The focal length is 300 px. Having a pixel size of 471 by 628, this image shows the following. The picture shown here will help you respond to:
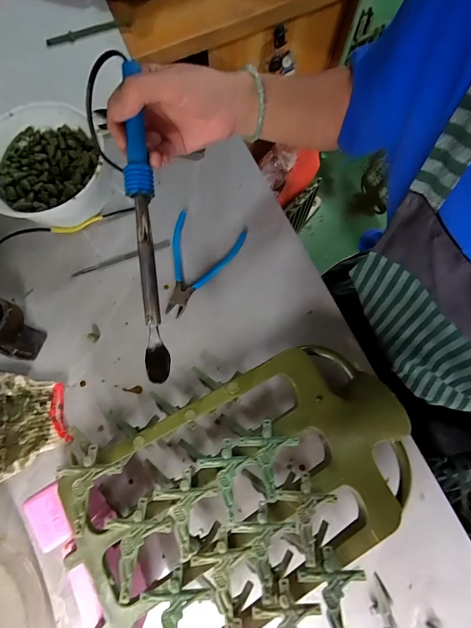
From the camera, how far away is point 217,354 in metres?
0.392

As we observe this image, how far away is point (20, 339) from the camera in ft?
1.285

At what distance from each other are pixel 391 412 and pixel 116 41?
714 millimetres

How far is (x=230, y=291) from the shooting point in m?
0.410

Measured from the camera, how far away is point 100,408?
37.9cm

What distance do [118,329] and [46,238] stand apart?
16.9 centimetres

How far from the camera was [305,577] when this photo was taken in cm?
26.8

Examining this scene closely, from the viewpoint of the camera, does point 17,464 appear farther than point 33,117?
No

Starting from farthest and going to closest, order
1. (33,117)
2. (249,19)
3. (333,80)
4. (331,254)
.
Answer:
(331,254) → (249,19) → (33,117) → (333,80)

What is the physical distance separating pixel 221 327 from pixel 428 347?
0.852ft

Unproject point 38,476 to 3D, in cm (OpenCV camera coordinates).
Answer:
(-23.8, 19.6, 36.1)

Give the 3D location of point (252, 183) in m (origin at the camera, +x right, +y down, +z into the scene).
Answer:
(0.026, -0.196, 0.448)

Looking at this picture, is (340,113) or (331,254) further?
(331,254)

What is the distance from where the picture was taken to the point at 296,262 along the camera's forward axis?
16.34 inches

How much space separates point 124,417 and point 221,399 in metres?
0.143

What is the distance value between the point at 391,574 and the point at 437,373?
0.777ft

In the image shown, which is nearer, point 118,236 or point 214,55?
point 118,236

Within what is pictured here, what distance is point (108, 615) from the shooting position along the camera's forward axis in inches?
10.40

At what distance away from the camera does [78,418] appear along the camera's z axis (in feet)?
1.233

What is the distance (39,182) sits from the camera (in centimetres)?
41.7

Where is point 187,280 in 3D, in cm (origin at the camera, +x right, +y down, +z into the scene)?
(-6.7, -4.6, 41.6)

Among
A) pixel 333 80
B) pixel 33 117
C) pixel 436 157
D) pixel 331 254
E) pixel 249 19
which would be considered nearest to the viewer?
pixel 436 157
